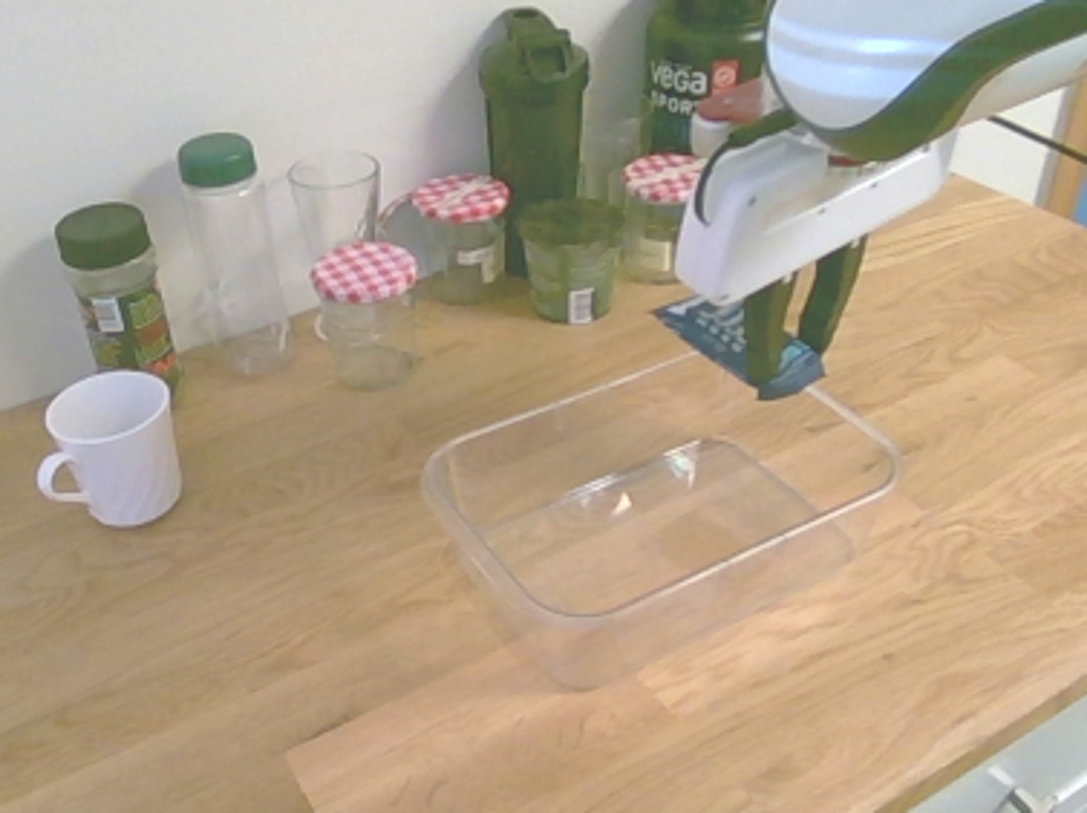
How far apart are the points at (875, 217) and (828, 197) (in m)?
0.054
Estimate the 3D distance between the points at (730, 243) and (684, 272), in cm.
3.7
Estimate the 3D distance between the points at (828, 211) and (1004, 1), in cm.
23.8
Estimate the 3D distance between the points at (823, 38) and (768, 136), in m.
0.139
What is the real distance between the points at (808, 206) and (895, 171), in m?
0.071
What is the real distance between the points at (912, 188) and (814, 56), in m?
0.255
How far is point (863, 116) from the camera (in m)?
0.447
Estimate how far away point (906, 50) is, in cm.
42.2
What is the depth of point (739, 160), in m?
0.579
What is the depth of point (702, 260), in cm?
60.6
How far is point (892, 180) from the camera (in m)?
0.650
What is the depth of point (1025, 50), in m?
0.396
